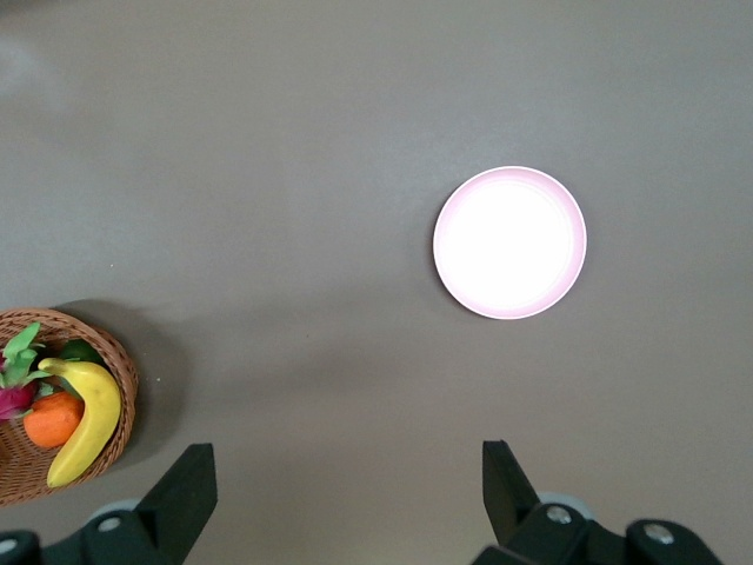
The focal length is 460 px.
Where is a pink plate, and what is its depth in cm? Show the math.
Location: (511, 228)
Endpoints: (455, 297), (564, 188)
Span in pixels = sqrt((564 - 455)**2 + (297 - 188)**2) = 154 px
Physical span ~ 19.6 cm
Depth = focal length * physical span / span in pixels = 460 * 19.6 / 154 = 58.5 cm
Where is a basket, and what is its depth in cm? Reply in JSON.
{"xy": [25, 462], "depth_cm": 62.3}
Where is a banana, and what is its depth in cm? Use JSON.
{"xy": [90, 379], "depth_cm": 52.7}
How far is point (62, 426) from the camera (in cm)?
57.3
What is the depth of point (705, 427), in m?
0.63
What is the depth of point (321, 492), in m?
0.66
